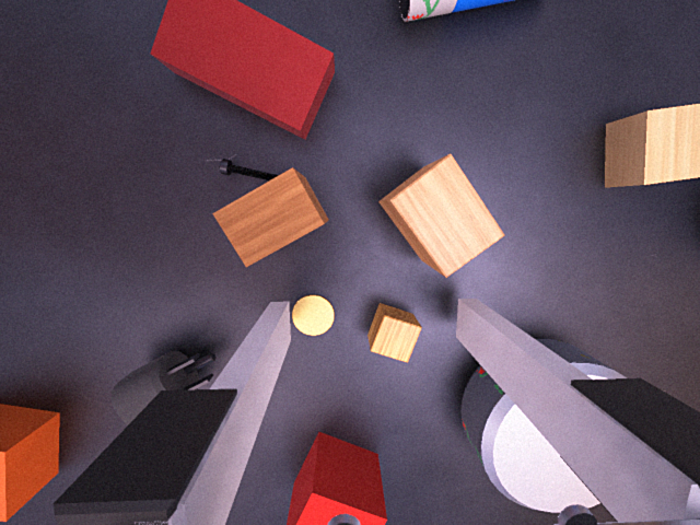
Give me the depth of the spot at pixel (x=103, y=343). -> It's about 0.169 metres away.
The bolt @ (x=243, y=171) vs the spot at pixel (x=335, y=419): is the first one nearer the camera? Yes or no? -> Yes
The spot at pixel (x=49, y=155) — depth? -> Close to 0.150 metres.
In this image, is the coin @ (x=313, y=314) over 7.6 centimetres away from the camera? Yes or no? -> Yes
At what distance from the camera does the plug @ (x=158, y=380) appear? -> It's roughly 0.144 metres from the lens.
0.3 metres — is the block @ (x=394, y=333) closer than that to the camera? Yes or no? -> Yes
